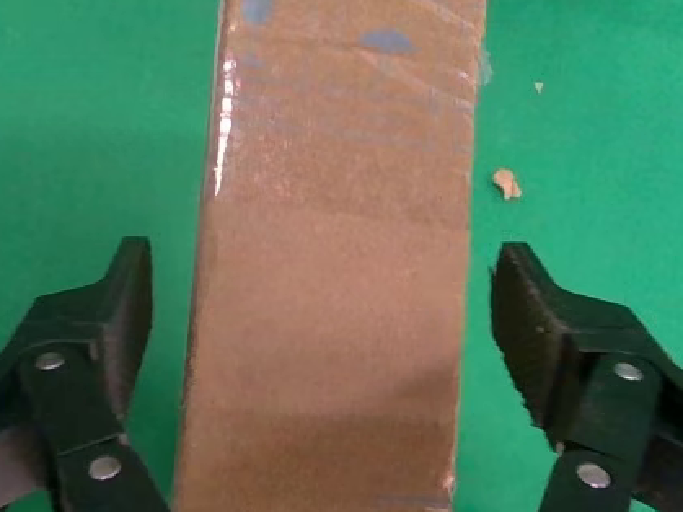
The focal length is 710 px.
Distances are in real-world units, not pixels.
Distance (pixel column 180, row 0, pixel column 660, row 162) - 26.6 centimetres
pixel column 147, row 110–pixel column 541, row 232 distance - 21.3 centimetres
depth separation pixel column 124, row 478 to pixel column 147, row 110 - 27.2 centimetres
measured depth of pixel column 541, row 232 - 37.6 centimetres
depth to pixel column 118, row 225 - 35.1 centimetres
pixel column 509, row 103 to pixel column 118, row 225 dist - 21.2 centimetres
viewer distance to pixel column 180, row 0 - 36.4 centimetres
